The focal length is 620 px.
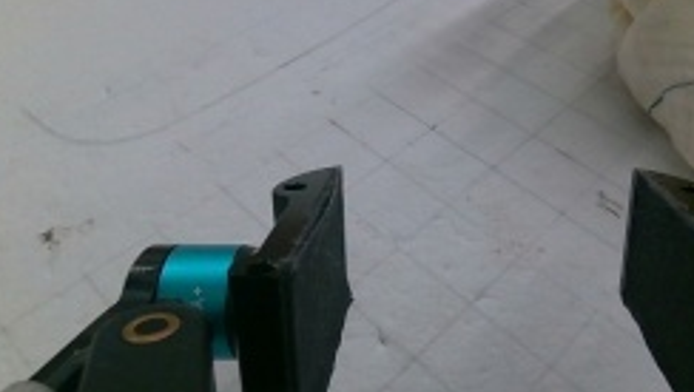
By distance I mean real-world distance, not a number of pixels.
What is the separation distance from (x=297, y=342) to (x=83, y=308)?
0.094 meters

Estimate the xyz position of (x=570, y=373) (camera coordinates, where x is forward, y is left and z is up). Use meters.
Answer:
(0.131, -0.049, -0.039)

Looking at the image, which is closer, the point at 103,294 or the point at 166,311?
the point at 166,311

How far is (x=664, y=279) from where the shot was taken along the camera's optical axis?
0.274ft

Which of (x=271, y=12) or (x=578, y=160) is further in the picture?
(x=271, y=12)

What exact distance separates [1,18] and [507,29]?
0.181m

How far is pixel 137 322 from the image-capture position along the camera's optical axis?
0.231 feet

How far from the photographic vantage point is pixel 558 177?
0.170 m

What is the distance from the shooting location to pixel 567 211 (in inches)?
6.37

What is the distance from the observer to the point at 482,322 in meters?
0.141

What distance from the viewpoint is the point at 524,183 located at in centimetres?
16.9

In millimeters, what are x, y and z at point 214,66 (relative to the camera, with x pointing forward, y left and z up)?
(210, 43, 43)

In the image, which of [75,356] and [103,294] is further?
[103,294]

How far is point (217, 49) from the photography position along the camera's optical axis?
21.7 cm

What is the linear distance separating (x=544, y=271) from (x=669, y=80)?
7.1cm

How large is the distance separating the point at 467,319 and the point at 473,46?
11.1 cm

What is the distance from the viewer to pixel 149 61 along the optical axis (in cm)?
21.3
